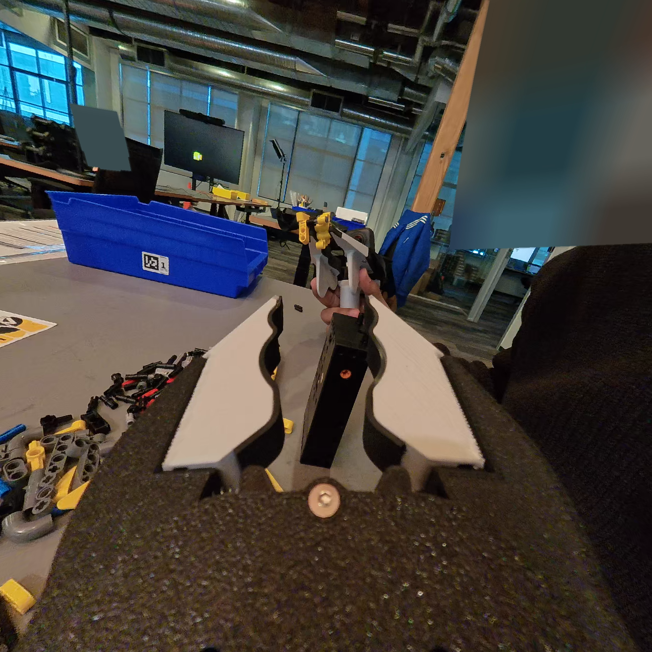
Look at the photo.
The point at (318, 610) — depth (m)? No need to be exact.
Roughly 0.04 meters
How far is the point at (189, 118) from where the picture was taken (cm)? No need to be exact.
Roughly 485 centimeters
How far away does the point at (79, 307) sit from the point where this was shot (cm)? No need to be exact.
Roughly 32 centimeters
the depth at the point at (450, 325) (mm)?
Roughly 3347 millimeters
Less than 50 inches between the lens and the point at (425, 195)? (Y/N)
N
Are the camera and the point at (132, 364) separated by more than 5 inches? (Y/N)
Y
